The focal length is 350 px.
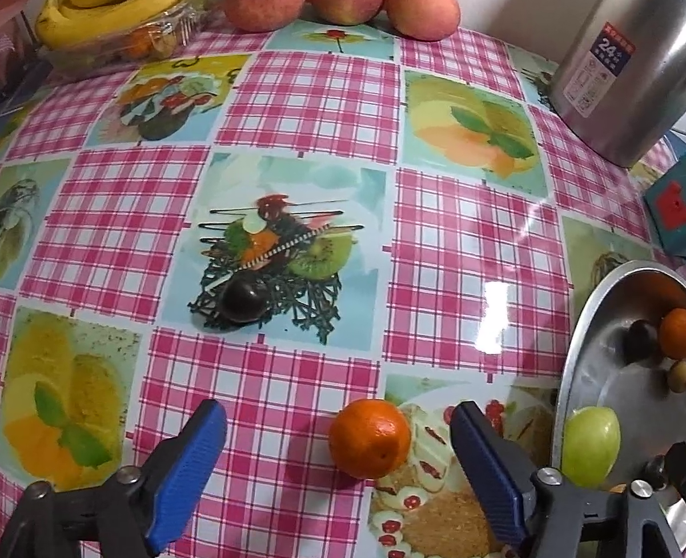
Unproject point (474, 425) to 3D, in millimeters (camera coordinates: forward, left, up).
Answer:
(88, -38, -41)

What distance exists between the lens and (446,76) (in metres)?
0.267

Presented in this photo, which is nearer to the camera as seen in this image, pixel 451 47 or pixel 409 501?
pixel 409 501

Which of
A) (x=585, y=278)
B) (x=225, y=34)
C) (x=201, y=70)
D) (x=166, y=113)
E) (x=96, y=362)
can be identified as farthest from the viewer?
(x=225, y=34)

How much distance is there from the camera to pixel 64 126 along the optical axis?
0.730 ft

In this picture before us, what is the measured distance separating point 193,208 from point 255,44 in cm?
19.3

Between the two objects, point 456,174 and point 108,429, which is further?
point 456,174

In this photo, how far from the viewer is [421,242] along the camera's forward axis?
0.200m

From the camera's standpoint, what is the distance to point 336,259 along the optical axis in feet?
0.630

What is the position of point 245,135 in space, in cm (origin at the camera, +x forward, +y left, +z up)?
(22.1, 6.6, 10.0)

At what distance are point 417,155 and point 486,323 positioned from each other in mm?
119

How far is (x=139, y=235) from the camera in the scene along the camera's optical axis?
0.623 ft

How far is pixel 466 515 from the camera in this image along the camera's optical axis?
5.74 inches

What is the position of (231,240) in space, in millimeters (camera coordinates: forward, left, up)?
(193, 63, 22)

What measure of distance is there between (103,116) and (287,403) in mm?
276

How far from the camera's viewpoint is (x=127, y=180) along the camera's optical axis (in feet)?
0.671

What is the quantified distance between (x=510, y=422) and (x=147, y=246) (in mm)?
234

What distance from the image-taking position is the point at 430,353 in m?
0.177

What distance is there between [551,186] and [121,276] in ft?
0.998

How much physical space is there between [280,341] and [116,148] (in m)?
0.198

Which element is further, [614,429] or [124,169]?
[124,169]

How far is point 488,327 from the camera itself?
0.185 m

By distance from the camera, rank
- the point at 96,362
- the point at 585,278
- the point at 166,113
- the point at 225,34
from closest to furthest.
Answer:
the point at 96,362 < the point at 585,278 < the point at 166,113 < the point at 225,34
